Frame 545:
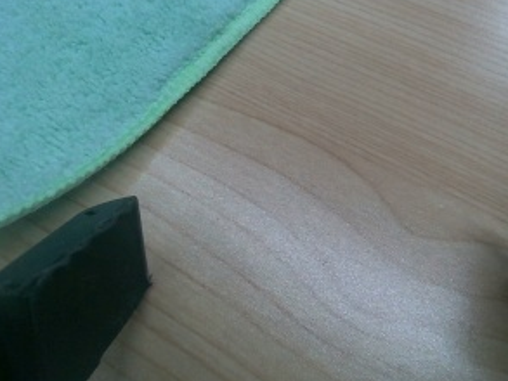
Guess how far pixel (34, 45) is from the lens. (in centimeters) roughly 14.1 centimetres
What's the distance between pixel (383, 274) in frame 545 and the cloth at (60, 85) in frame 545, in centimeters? roughly 11.9 centimetres
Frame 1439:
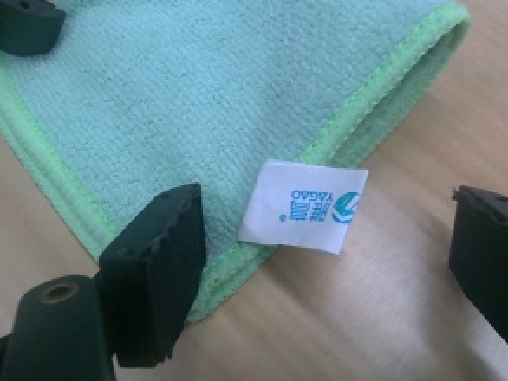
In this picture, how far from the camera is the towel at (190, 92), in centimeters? roughly 12.4 centimetres
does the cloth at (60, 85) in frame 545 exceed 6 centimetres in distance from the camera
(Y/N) Y
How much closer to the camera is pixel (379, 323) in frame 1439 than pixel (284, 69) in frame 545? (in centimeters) 3.1 centimetres
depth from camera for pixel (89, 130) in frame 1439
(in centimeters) roughly 13.0 centimetres
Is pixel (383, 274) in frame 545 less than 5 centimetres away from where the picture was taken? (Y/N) N
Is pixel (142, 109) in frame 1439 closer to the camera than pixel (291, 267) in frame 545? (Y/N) N
